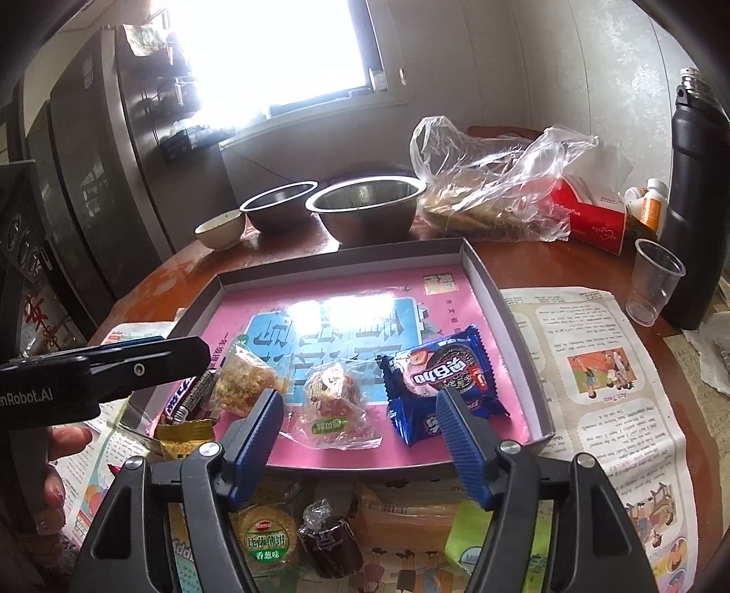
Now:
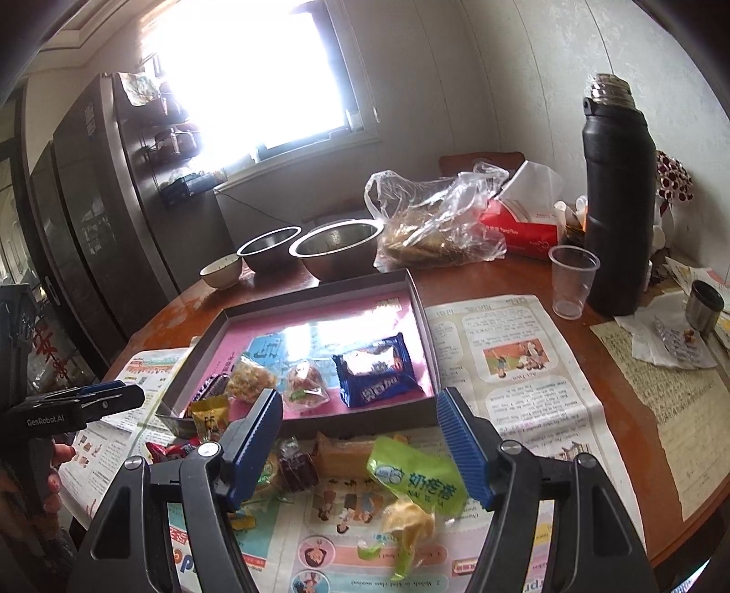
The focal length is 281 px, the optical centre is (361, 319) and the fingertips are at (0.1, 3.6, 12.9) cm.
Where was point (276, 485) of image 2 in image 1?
[294, 561]
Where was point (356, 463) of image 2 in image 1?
[419, 536]
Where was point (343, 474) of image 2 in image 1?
[397, 545]
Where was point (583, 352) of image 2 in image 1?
[663, 369]
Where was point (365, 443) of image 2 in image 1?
[440, 510]
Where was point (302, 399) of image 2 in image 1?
[334, 433]
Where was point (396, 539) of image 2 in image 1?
out of view
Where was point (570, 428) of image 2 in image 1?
[659, 466]
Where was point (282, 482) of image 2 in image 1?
[304, 560]
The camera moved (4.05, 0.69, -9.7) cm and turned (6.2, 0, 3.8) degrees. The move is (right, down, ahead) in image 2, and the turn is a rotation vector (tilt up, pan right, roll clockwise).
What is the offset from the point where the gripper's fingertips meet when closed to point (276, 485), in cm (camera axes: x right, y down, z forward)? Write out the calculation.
Match in image 1: (294, 561)
Lens distortion: too large to triangulate
Depth by eye ≈ 17.9 cm
Right of the camera ≈ -6.5 cm
Down from the camera ≈ 12.7 cm
Offset = (right, down, depth) - fingertips = (-6.5, 12.7, 17.9) - (0.1, 3.6, 12.9) = (-6.6, 9.1, 5.0) cm
Would the fingertips close on that exact spot? no
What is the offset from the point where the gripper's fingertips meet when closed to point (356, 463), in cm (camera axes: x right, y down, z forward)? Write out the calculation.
Match in image 1: (419, 536)
Lens distortion: too large to triangulate
Depth by eye ≈ 18.8 cm
Right of the camera ≈ -0.4 cm
Down from the camera ≈ 10.7 cm
Offset = (right, down, depth) - fingertips = (-0.4, 10.7, 18.8) - (0.1, 3.6, 12.9) = (-0.5, 7.1, 5.9) cm
Would the fingertips close on that exact spot? no
